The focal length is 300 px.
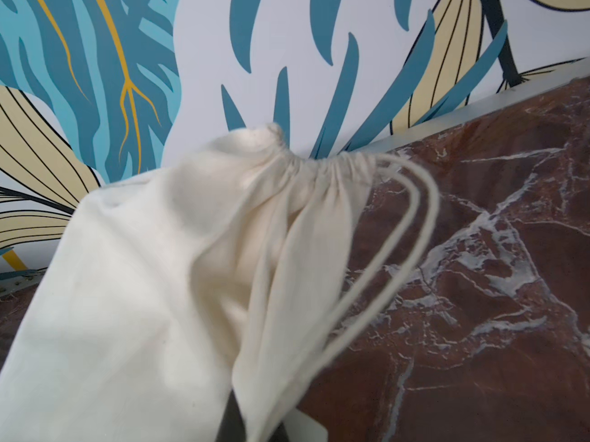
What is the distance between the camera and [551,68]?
12.84 inches

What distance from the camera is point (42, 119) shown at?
0.806 feet

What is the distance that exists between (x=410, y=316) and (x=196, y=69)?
24.0 centimetres

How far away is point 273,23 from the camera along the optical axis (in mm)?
244

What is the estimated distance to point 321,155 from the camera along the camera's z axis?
33.7 centimetres

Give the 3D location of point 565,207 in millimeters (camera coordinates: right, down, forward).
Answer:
(171, -7, 226)

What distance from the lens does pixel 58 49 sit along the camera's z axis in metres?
0.217

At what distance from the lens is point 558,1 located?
0.286 meters

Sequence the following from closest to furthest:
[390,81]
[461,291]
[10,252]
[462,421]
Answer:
[462,421] < [461,291] < [390,81] < [10,252]

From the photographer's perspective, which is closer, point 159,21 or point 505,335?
point 505,335

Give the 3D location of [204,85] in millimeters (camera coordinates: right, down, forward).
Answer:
(-80, -111, 261)

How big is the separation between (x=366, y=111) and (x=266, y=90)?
10.1cm

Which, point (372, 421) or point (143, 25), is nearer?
point (372, 421)

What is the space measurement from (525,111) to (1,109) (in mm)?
443

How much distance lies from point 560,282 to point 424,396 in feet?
0.330

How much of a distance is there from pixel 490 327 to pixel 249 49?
248mm

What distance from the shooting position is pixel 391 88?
0.998 ft

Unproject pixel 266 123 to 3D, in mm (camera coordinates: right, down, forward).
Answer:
(-30, -88, 298)

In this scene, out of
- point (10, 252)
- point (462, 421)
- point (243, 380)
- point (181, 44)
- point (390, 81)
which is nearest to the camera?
point (243, 380)

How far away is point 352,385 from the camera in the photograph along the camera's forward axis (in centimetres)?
19.0

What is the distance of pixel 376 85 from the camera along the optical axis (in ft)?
0.978

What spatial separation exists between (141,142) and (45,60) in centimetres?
9.2

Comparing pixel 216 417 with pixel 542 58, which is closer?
pixel 216 417
